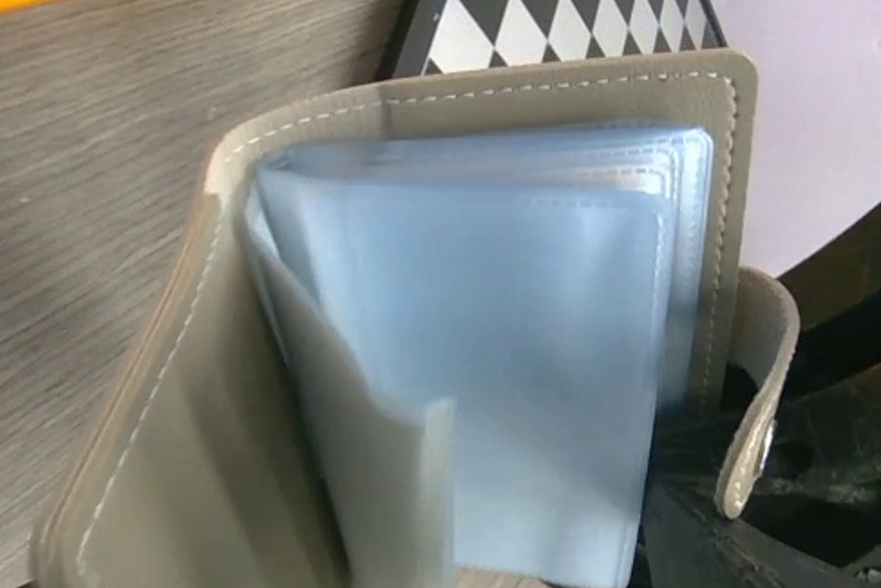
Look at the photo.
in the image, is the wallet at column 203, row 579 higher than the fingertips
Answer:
no
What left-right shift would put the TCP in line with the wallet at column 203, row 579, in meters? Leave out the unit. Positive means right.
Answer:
-0.032
